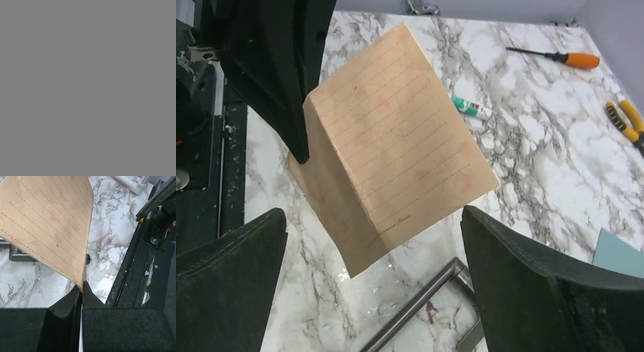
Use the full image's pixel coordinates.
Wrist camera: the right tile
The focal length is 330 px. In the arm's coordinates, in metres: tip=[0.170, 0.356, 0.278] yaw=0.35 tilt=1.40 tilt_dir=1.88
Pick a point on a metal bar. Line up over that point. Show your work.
Metal bar: at (405, 317)
Going straight down, the gripper lands at: (360, 243)
Error right in the picture ≈ 0.078 m
Error up in the picture ≈ -0.015 m
Picture right, in the arm's axes = (cos(yaw), sin(yaw)) = (cos(0.35), sin(0.35)) = (0.939, 0.343)
Picture up, in the arm's axes = (-sin(yaw), cos(yaw)) = (-0.343, 0.939)
Move = error right × picture right + error up × picture up = 0.078 × (0.939, 0.343) + (-0.015) × (-0.343, 0.939) = (0.078, 0.013) m
Goal = tip + move = (0.170, 0.356) + (0.078, 0.013) = (0.248, 0.369) m
Distance to move = √(0.078² + 0.013²) = 0.079 m
Lined up already (within 0.02 m)? 0.079 ≥ 0.02, so no
